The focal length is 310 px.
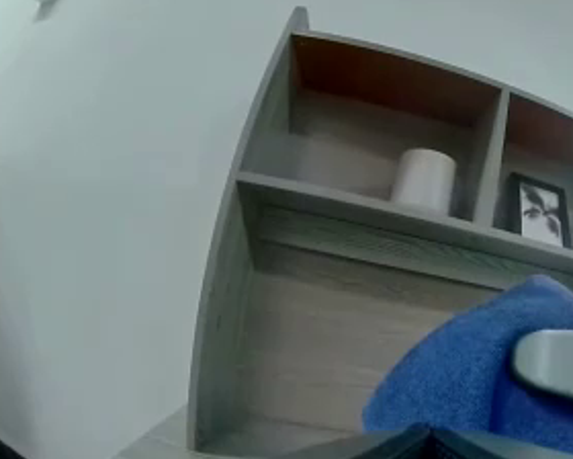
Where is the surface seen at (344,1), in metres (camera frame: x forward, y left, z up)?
(0.622, -0.084, 0.503)

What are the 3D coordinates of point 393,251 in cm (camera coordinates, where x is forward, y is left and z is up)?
(44.8, -15.8, -3.1)

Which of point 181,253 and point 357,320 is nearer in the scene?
point 357,320

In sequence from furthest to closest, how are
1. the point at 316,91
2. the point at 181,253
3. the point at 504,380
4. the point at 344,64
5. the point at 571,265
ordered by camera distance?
the point at 181,253, the point at 316,91, the point at 344,64, the point at 571,265, the point at 504,380

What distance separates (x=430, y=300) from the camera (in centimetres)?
44.0

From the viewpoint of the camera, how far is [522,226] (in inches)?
15.15

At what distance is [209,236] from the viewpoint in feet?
1.879

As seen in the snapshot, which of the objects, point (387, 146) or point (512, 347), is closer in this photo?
point (512, 347)

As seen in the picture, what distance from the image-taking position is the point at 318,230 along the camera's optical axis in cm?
48.0

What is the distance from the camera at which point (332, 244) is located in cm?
47.3

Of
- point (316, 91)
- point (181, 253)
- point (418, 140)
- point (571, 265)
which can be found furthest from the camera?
point (181, 253)

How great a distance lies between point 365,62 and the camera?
16.56 inches

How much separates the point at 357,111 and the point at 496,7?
0.472 meters

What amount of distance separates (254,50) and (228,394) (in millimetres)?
630

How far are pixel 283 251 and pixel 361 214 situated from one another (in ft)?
0.511

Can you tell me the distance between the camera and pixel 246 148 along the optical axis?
0.397 metres

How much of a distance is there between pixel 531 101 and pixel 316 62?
321 millimetres

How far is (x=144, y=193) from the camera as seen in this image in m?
0.635

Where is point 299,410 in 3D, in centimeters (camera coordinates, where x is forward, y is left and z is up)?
(45.6, -0.3, -28.4)

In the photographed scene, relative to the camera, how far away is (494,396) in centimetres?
9.0

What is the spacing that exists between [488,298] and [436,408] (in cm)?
41.7

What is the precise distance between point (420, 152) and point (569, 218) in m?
0.332

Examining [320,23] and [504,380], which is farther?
[320,23]
